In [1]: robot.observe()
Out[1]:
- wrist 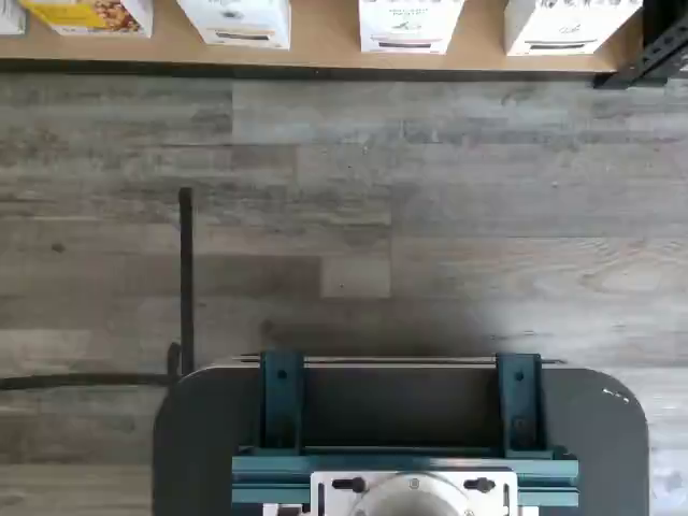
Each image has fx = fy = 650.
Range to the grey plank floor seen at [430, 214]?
98.8 cm
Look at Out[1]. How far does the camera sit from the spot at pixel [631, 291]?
98.2 cm
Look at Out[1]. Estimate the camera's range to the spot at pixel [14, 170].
100.7 cm
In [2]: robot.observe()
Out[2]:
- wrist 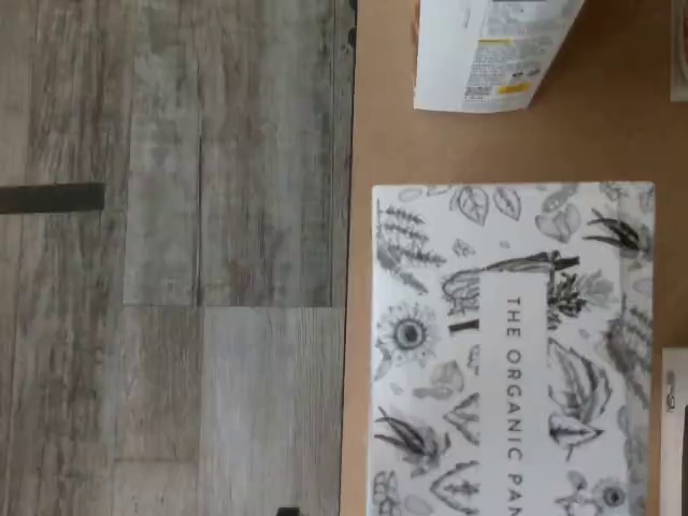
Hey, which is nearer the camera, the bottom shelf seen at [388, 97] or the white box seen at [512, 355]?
the white box
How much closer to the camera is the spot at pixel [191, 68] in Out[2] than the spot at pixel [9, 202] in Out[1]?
57.6 cm
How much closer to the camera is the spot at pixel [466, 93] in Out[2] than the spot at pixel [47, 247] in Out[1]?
69.9 cm
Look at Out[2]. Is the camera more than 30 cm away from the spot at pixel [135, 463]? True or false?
true
